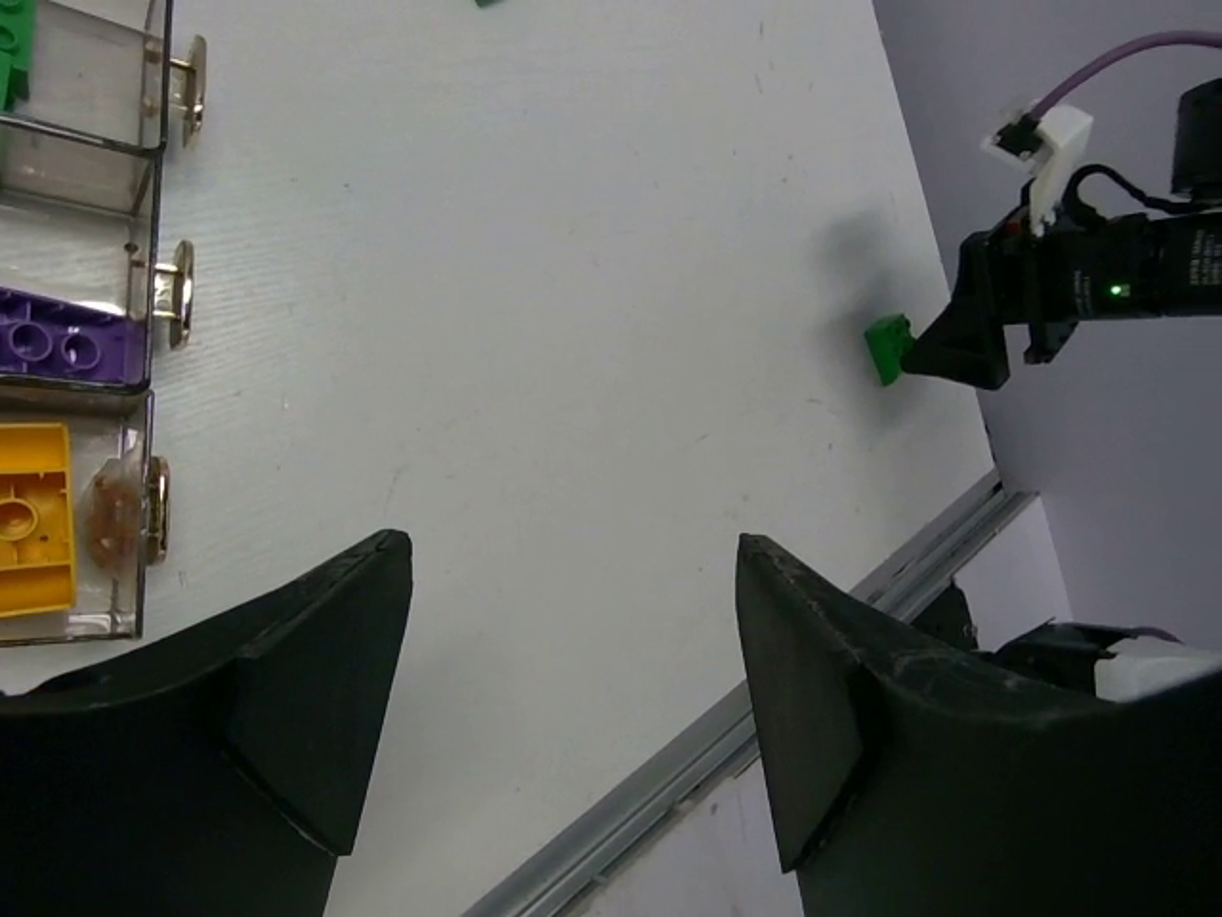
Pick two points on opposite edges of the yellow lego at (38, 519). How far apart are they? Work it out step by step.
Physical size ≈ 6.2 cm
Endpoints: (38, 425), (38, 612)
Size in pixels = 612 - 425 = 187 px
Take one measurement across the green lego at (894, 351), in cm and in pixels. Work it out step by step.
Physical size ≈ 4.5 cm
Endpoints: (882, 318), (902, 371)
Size in pixels = sqrt((902 - 882)^2 + (371 - 318)^2) = 57 px
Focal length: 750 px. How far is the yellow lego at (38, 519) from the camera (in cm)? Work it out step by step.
Depth = focal length * physical size / size in pixels = 750 * 6.2 / 187 = 24.9 cm
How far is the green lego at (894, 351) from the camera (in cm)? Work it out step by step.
Depth = focal length * physical size / size in pixels = 750 * 4.5 / 57 = 59.2 cm
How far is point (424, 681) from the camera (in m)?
0.354
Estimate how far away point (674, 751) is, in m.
0.445
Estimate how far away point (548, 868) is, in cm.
39.0
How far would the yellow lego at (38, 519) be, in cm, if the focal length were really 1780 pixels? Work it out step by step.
Depth = focal length * physical size / size in pixels = 1780 * 6.2 / 187 = 59.0 cm
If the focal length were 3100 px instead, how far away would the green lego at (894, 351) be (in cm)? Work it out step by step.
Depth = focal length * physical size / size in pixels = 3100 * 4.5 / 57 = 244.7 cm
